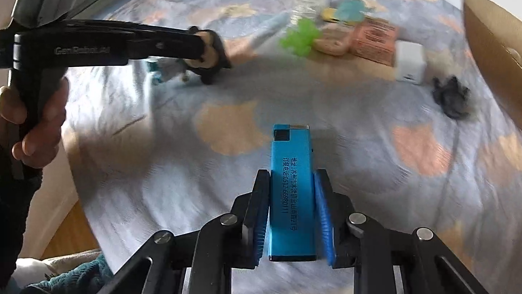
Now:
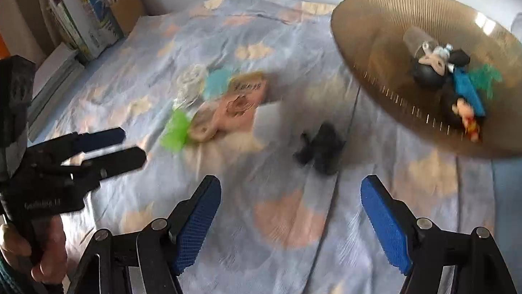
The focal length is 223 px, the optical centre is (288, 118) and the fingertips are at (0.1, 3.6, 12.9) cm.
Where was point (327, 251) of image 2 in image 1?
[451, 186]
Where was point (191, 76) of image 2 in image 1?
[311, 0]
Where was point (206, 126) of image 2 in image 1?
[337, 42]
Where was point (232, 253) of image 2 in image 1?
[367, 171]
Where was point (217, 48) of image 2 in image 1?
out of view
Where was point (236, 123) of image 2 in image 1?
[372, 49]
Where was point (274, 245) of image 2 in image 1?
[410, 170]
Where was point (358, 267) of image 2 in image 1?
[473, 206]
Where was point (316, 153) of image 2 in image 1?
[446, 98]
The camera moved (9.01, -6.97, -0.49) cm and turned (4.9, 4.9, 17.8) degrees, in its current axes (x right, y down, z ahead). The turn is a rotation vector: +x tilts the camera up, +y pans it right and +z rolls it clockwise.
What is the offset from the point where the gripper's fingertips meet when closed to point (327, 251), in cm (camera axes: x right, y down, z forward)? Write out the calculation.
Same point in image 1: (451, 186)
Lens distortion: too large to triangulate
Estimated depth ≈ 13.2 cm
Right of the camera ≈ 2.7 cm
Down from the camera ≈ 9.2 cm
From the fingertips = (right, down, depth) - fingertips = (2.7, 9.2, 13.2) - (0.1, 3.6, 12.9) = (2.6, 5.6, 0.3) cm
Between the fingers? no
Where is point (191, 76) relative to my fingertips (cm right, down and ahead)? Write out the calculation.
Same point in image 1: (311, 0)
Lens distortion: too large to triangulate
Estimated depth ≈ 26.8 cm
Right of the camera ≈ -12.7 cm
Down from the camera ≈ -5.4 cm
From the fingertips = (right, down, depth) - fingertips = (-12.7, -5.4, 26.8) - (0.1, 3.6, 12.9) = (-12.8, -9.0, 13.9) cm
Between the fingers? no
